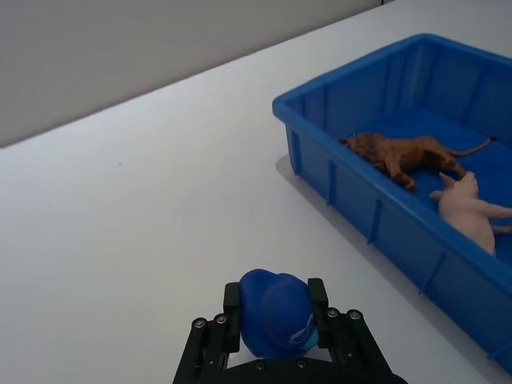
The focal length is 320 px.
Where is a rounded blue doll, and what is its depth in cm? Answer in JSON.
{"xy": [274, 318], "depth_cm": 14.5}
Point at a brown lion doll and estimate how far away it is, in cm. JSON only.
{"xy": [404, 151], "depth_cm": 24.5}
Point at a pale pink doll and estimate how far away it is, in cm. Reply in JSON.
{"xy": [471, 217], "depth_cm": 19.6}
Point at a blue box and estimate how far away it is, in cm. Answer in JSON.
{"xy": [384, 220], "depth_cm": 19.4}
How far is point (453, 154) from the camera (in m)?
0.255
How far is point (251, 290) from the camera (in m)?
0.159
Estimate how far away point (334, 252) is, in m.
0.220
